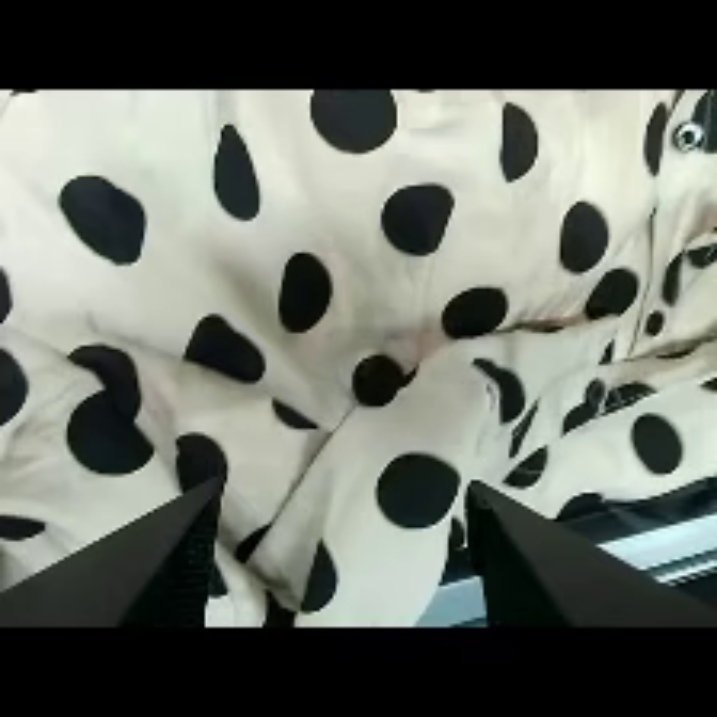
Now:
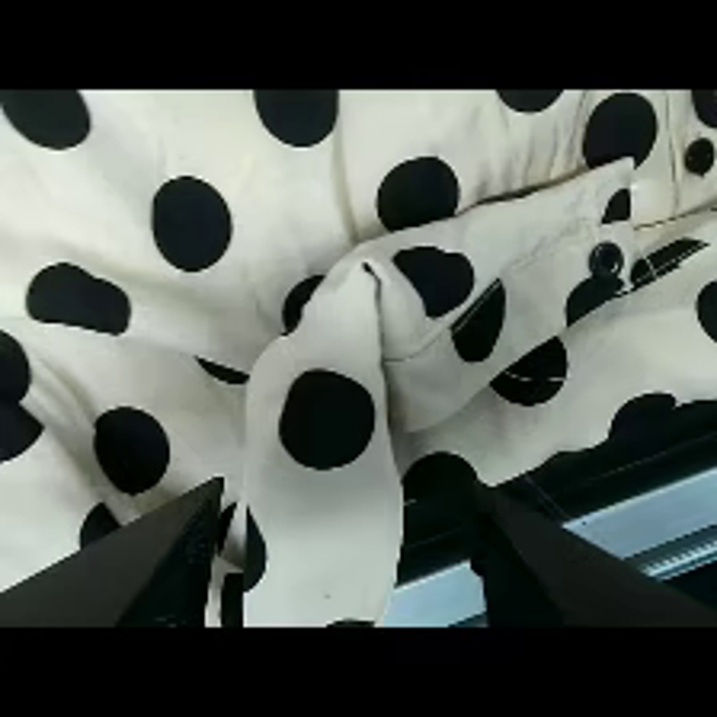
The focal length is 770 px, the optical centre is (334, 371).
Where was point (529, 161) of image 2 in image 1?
[557, 304]
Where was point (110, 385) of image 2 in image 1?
[199, 413]
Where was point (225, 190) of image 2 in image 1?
[342, 272]
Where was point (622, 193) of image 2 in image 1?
[611, 343]
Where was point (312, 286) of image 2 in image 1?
[377, 360]
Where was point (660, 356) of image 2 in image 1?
[600, 464]
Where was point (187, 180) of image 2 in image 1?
[316, 257]
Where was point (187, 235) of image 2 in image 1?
[302, 301]
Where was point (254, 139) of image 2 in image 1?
[378, 237]
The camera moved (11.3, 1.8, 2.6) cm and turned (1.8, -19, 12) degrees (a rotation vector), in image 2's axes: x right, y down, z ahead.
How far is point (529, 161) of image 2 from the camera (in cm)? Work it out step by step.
In image 1: (557, 304)
Lens distortion: small
With the camera's turn undone = (557, 304) rotated by (-1.8, 19, -12) degrees = (851, 237)
Parallax in x = 851 - 529 = 322 px
Pixels from centre = 851 - 334 = 517 px
Depth = (focal length · move right - pixels from centre · move ahead) / parallax = (770 · 11.3 - 517 · 2.6) / 322 = (8701 - 1344.2) / 322 = 7356.8 / 322 = 22.8 cm
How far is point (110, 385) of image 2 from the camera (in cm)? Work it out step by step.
In image 1: (199, 413)
Lens distortion: small
With the camera's turn undone = (199, 413) rotated by (-1.8, 19, -12) degrees = (469, 438)
Parallax in x = 469 - 110 = 359 px
Pixels from centre = 469 - 334 = 135 px
Depth = (focal length · move right - pixels from centre · move ahead) / parallax = (770 · 11.3 - 135 · 2.6) / 359 = (8701 - 351) / 359 = 8350 / 359 = 23.3 cm
